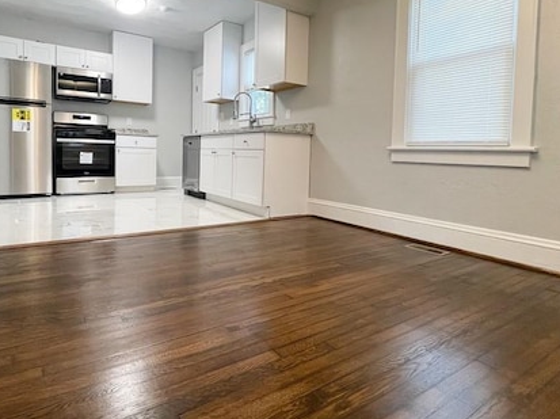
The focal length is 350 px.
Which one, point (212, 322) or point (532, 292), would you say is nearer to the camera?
point (212, 322)

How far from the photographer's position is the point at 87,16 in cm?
445

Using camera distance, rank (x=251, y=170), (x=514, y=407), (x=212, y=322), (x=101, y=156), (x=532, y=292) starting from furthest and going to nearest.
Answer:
1. (x=101, y=156)
2. (x=251, y=170)
3. (x=532, y=292)
4. (x=212, y=322)
5. (x=514, y=407)

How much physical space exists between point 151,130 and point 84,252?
4202 mm

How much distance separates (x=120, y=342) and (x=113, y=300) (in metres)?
0.37

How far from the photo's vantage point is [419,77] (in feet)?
9.06

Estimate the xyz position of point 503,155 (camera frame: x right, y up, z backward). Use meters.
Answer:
(1.45, 0.38, -2.33)

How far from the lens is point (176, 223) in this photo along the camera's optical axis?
10.4 feet

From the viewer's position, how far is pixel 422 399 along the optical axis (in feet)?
3.45

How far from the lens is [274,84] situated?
3.85m

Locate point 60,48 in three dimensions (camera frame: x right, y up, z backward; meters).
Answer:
(-3.18, 2.34, -4.62)

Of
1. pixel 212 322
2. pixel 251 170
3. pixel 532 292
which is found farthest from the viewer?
pixel 251 170

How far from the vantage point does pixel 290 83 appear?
3.75 m

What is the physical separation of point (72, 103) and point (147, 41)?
153 centimetres

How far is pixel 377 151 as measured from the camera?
3.14 metres

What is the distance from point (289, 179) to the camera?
3735mm

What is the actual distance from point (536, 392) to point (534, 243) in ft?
4.77

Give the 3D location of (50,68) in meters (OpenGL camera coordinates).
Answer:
(-3.14, 1.94, -4.41)

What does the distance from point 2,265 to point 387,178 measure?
9.19 feet

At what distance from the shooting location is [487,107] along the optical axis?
2.41 metres

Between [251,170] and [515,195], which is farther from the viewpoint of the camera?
[251,170]

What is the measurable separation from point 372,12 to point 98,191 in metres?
4.27

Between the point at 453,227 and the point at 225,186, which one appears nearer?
the point at 453,227
